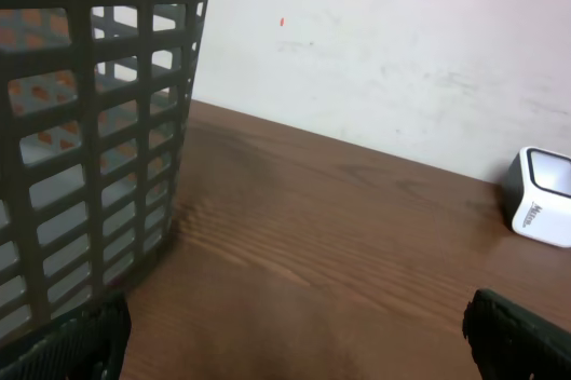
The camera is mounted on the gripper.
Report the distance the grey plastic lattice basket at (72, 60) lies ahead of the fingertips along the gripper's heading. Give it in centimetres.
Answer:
About 7.3 cm, forward only.
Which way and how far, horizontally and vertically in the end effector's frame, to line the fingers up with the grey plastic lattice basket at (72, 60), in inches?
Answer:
Move 3.4 in to the left and 2.2 in up.
